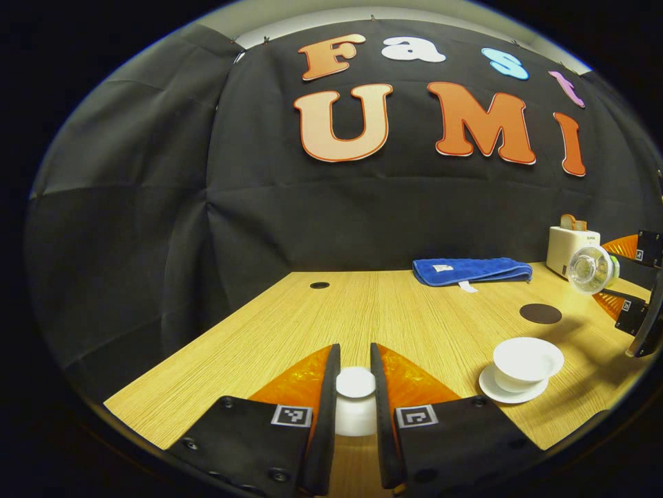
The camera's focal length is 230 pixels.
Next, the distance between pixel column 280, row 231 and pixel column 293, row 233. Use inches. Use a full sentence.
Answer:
distance from pixel column 280, row 231 to pixel column 293, row 233 is roughly 2.0 in
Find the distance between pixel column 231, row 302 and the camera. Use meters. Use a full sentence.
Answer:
Pixel column 231, row 302 is at a depth of 0.772 m.
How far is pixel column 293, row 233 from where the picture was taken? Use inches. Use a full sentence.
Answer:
Pixel column 293, row 233 sits 28.9 in from the camera.
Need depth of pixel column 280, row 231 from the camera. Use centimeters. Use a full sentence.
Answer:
In camera coordinates, pixel column 280, row 231 has a depth of 73.6 cm.
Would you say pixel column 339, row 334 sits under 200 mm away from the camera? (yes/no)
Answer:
No
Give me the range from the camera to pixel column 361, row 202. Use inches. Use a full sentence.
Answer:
Looking through the camera, pixel column 361, row 202 is about 26.0 in away.
